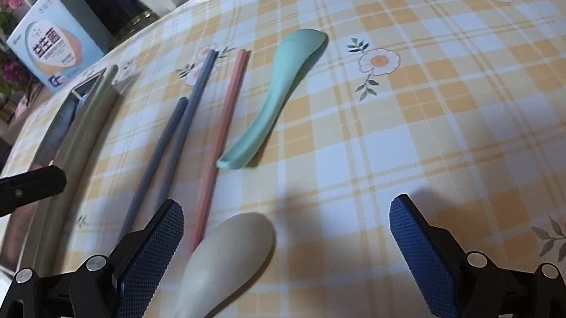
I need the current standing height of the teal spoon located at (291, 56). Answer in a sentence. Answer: I'd say 0.7 inches.
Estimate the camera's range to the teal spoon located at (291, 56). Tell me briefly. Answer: Around 8.4 inches.
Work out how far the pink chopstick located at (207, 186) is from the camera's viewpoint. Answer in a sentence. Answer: The camera is 7.2 inches from the pink chopstick located at (207, 186).
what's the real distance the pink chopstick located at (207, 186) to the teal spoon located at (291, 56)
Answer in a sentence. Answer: It's about 4.4 inches.
